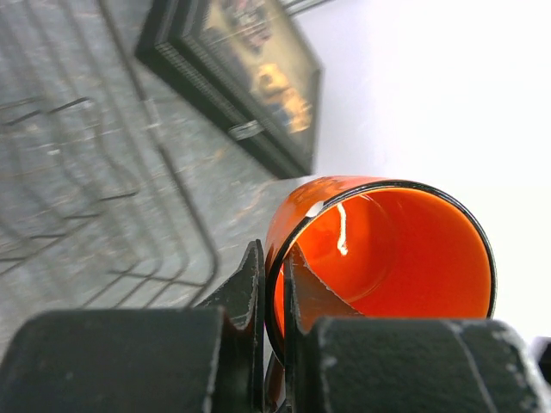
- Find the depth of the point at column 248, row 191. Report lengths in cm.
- about 56.4 cm
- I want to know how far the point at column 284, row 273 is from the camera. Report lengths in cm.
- about 10.7 cm
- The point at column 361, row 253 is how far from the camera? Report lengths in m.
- about 0.197 m
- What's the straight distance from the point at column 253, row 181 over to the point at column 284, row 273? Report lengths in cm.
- about 47.9 cm
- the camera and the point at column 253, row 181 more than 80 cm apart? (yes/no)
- no
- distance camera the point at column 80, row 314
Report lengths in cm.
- about 3.5 cm
